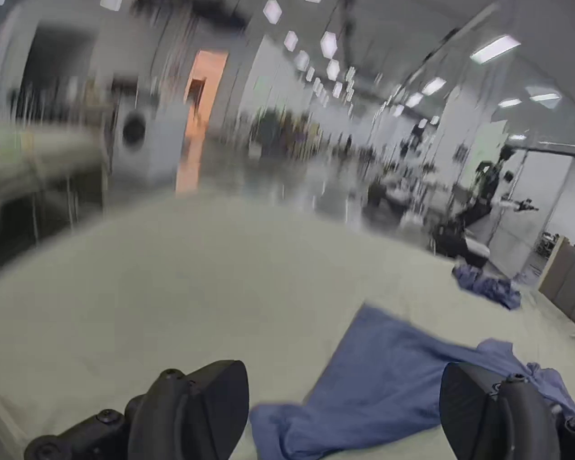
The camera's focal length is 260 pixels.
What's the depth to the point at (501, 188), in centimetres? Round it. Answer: Somewhere near 203 centimetres.
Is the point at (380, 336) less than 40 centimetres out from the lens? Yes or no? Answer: No
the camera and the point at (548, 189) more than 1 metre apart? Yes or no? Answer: Yes
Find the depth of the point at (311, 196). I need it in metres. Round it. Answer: Approximately 3.93 metres.
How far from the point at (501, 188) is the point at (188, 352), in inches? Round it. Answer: It comes to 117 inches.
